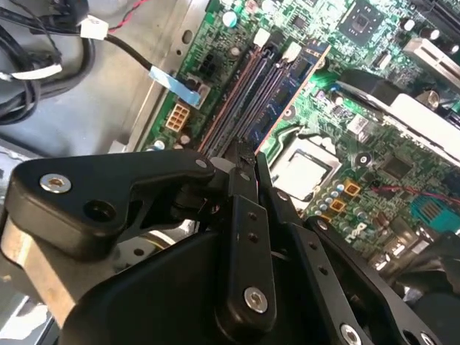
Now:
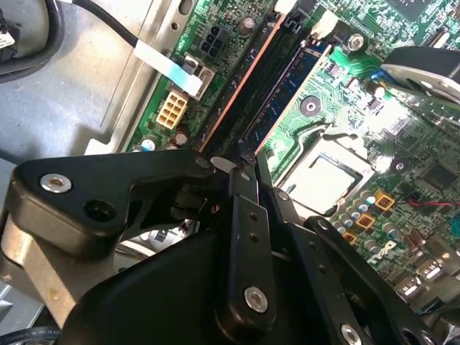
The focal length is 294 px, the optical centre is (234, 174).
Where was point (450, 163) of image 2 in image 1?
[404, 156]
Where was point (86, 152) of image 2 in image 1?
[109, 151]
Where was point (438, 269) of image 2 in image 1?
[403, 247]
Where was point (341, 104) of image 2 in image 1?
[312, 110]
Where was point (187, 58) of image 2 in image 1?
[188, 77]
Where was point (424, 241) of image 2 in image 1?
[387, 222]
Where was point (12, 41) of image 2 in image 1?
[60, 69]
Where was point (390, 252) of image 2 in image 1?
[361, 233]
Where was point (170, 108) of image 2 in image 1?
[176, 116]
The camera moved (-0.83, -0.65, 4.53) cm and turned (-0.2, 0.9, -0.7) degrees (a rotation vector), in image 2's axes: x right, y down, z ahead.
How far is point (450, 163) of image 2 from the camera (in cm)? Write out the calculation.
Same point in image 1: (404, 156)
Lens distortion: small
Without the rotation = (404, 156) rotated by (0.2, -0.9, 0.7) degrees = (398, 157)
Shift in x = 398 - 450 = -52 px
Pixels from centre = 398 - 234 = 164 px
Depth = (focal length * move right - pixels from centre * move ahead) / shift = (294 * (-0.83) - 164 * 4.53) / (-52) = (-244.02 - 742.92) / (-52) = -986.94 / (-52) = 19.0 cm
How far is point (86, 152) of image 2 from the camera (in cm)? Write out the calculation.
Same point in image 1: (109, 151)
Lens distortion: small
Without the rotation = (109, 151) rotated by (0.2, -0.9, 0.7) degrees = (104, 148)
Shift in x = 104 - 86 = 18 px
Pixels from centre = 104 - 234 = -130 px
Depth = (focal length * move right - pixels from centre * move ahead) / shift = (294 * (-0.83) - (-130) * 4.53) / 18 = (-244.02 - (-588.9)) / 18 = 344.88 / 18 = 19.2 cm
